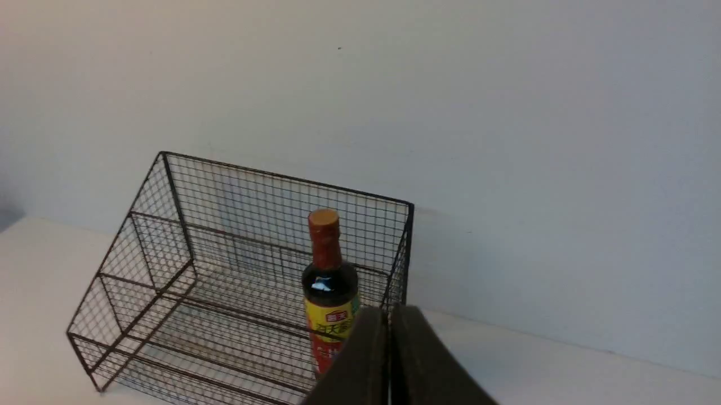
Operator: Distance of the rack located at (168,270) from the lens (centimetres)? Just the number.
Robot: 84.3
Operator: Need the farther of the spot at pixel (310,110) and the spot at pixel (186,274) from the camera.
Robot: spot at pixel (186,274)
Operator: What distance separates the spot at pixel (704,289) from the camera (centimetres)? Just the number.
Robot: 61.0
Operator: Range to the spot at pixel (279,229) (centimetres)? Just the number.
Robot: 78.0
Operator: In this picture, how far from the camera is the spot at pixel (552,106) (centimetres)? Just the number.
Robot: 54.9
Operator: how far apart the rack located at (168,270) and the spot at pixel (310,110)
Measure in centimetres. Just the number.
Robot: 39.2
